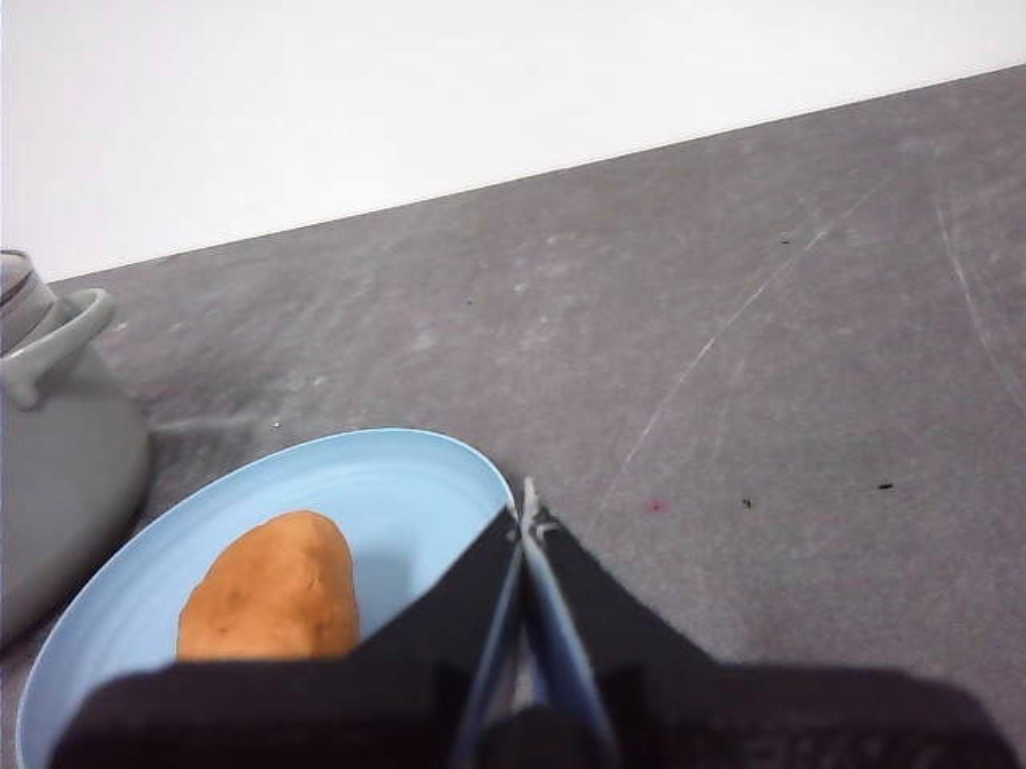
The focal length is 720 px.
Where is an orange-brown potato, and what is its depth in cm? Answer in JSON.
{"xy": [276, 599], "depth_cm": 21.9}
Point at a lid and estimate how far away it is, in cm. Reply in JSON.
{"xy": [37, 300], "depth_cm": 32.0}
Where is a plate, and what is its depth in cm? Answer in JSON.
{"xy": [411, 495], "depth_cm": 32.6}
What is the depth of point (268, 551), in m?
0.241
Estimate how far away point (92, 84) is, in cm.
73.1
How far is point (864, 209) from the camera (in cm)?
45.3
